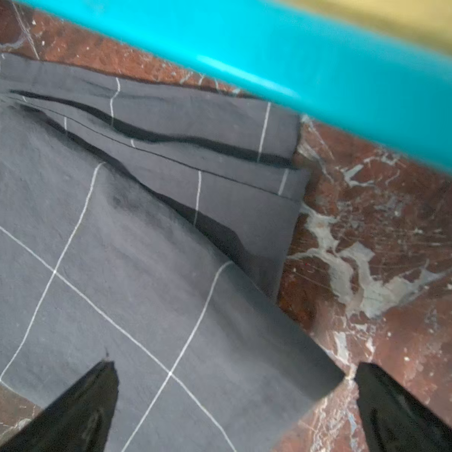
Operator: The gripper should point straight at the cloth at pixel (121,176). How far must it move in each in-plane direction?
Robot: left by 75 millimeters, up by 42 millimeters
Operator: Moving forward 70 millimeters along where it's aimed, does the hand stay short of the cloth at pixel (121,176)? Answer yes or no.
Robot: yes
